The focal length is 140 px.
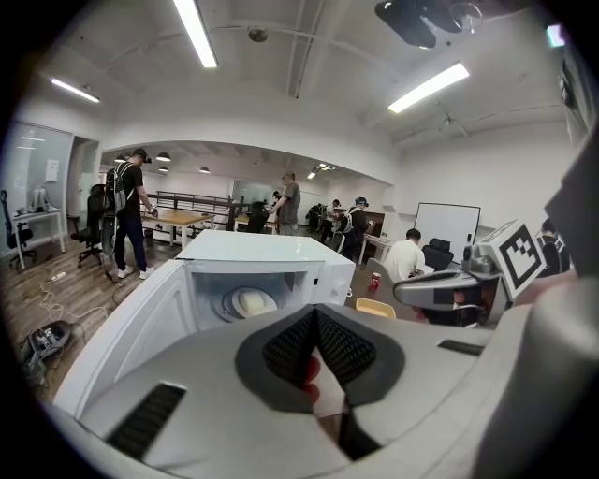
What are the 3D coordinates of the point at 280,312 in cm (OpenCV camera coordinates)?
(-1.8, 5.4, 9.2)

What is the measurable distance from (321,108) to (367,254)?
3.131 metres

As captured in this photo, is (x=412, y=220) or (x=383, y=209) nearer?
(x=412, y=220)

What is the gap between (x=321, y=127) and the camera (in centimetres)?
218.5

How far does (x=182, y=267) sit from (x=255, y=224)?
55.43 inches

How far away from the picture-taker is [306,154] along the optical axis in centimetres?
228.7

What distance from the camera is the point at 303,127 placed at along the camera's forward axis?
2126mm

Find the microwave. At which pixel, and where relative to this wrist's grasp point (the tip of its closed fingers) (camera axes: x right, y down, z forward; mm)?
(271, 249), offset (-104, -17, 281)

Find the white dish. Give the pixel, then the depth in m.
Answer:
(249,303), 0.379 m

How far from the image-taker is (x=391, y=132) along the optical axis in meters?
2.336

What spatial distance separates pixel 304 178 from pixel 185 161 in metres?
4.239

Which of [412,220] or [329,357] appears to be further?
[412,220]

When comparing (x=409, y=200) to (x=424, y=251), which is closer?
(x=424, y=251)

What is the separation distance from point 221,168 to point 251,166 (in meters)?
1.025

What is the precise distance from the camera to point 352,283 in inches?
31.43

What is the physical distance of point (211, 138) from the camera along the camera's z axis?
6.078 ft

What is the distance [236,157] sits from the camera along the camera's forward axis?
13.322 ft

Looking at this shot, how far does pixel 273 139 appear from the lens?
209.9 cm

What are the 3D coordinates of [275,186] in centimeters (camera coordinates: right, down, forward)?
(-104.3, -173.0, 467.6)
